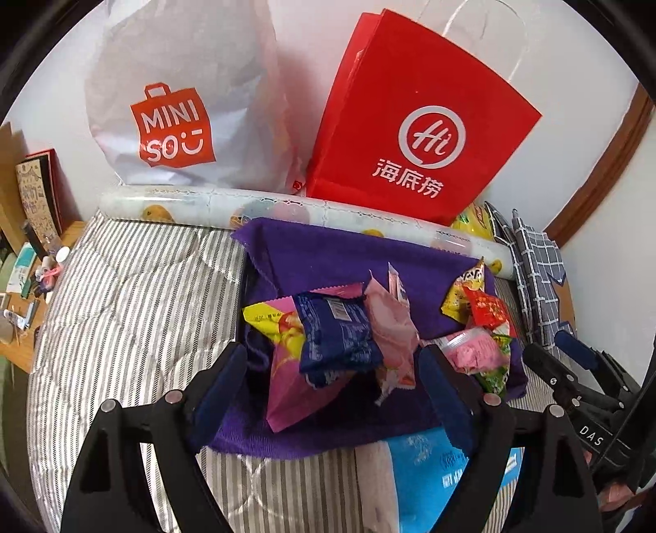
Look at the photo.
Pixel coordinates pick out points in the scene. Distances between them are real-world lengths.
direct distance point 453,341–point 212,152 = 0.30 m
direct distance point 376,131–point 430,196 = 0.12 m
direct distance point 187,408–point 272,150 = 0.26 m
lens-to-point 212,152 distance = 0.21 m
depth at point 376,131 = 0.24 m
